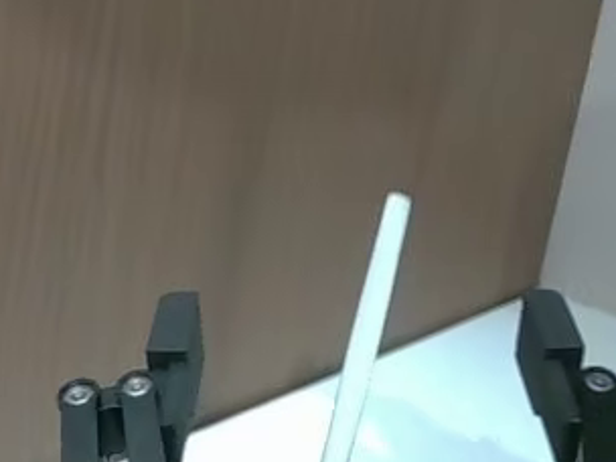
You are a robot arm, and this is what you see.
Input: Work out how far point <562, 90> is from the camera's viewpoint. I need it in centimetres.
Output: about 71.0 cm
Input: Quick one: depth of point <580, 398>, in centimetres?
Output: about 15.6 cm
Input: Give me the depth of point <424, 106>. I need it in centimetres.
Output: about 54.1 cm
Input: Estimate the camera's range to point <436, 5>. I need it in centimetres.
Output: about 50.3 cm
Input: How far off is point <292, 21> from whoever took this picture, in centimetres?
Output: about 40.8 cm
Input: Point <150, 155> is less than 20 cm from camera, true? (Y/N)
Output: N
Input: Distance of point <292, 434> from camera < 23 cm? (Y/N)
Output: N
